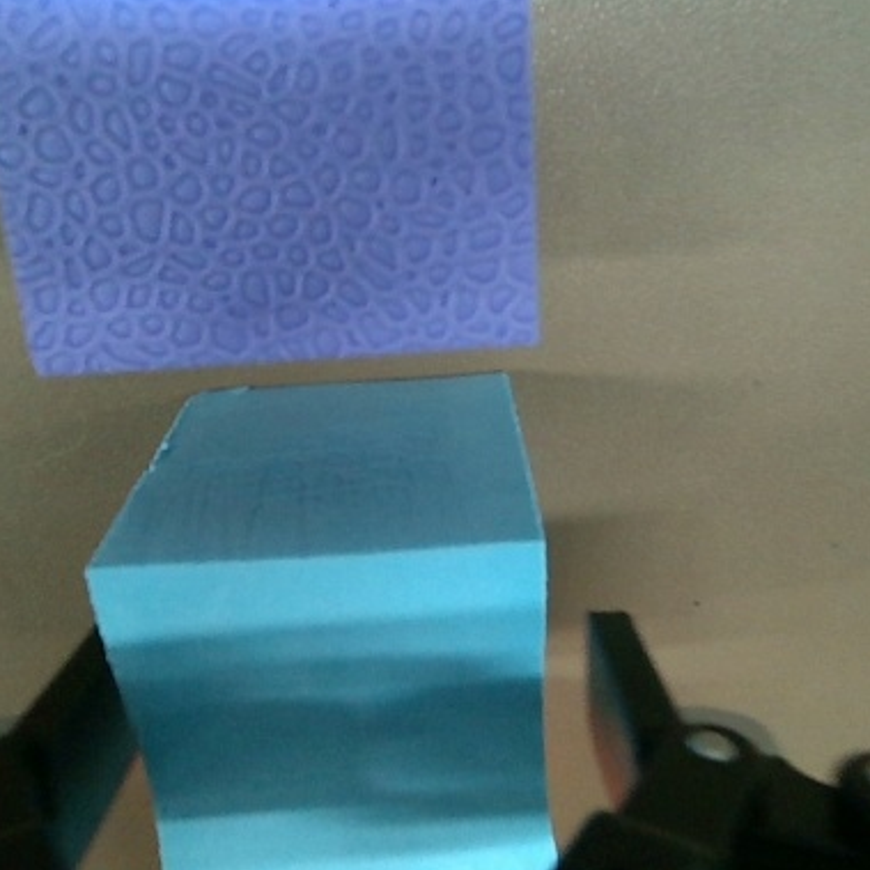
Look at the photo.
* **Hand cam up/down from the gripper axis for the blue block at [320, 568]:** Up
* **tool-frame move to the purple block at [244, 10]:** Left 2.0 centimetres, up 11.4 centimetres, back 0.1 centimetres
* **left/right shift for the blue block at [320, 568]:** Left 0.4 centimetres
